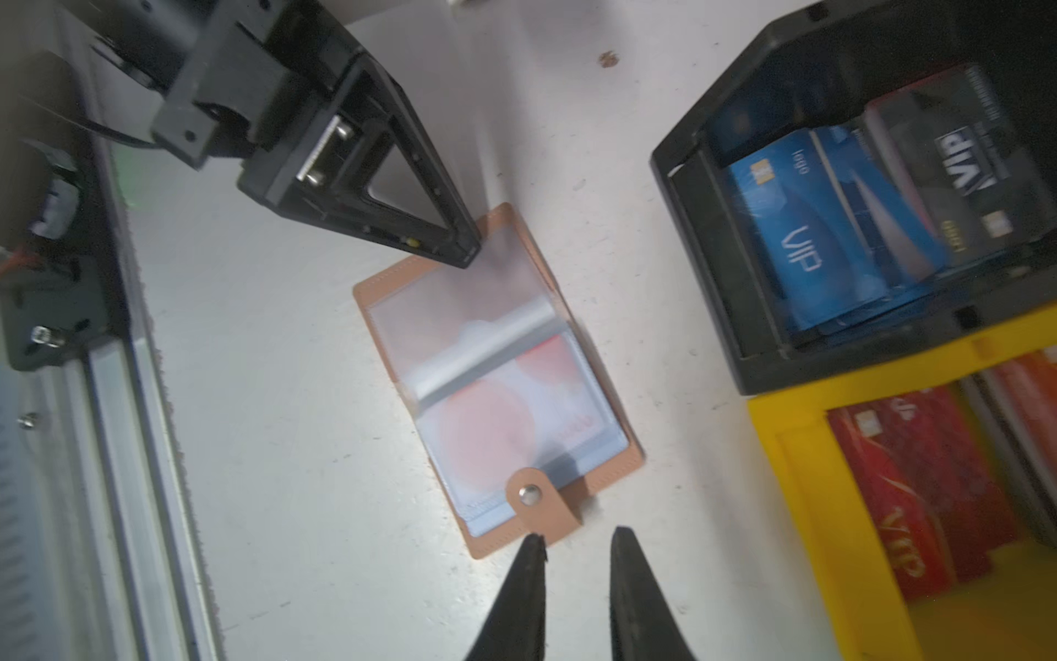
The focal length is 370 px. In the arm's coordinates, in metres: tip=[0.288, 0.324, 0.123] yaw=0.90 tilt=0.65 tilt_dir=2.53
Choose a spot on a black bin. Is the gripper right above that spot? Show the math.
Black bin: pixel (703, 257)
Where the gripper would land: (566, 485)
Gap right in the picture ≈ 0.063 m
Gap up in the picture ≈ 0.100 m
Picture right, in the arm's axes = (cos(yaw), sin(yaw)) = (cos(0.90), sin(0.90)) = (0.622, 0.783)
Picture up, in the arm's axes = (-sin(yaw), cos(yaw)) = (-0.783, 0.622)
Move = gap right · picture right + gap up · picture up = 0.063 · (0.622, 0.783) + 0.100 · (-0.783, 0.622) = (-0.039, 0.112) m
New position = tip + move = (0.288, 0.324) + (-0.039, 0.112) = (0.249, 0.436) m
Distance to move = √((-0.039)² + 0.112²) = 0.119 m
Lined up (within 0.02 m)? 0.119 ≥ 0.02, so no
